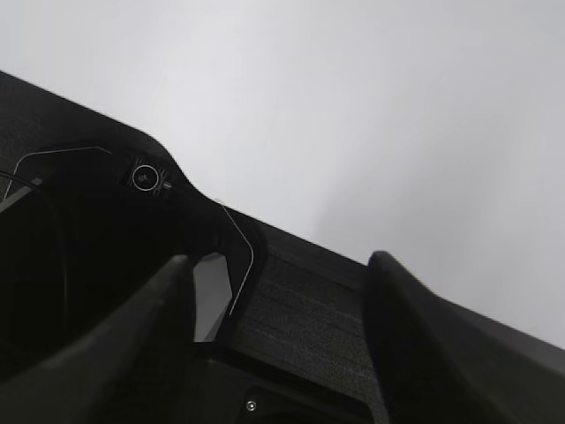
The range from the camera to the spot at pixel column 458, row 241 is 289 millimetres.
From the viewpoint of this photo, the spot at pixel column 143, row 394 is 80 millimetres away.
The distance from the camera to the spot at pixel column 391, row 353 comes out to 97 millimetres.
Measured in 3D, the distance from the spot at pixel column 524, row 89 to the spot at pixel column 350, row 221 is 138 millimetres.
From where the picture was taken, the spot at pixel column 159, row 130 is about 282 millimetres away.
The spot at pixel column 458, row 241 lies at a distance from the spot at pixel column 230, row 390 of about 174 millimetres.
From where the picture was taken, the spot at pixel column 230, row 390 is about 265 millimetres away.
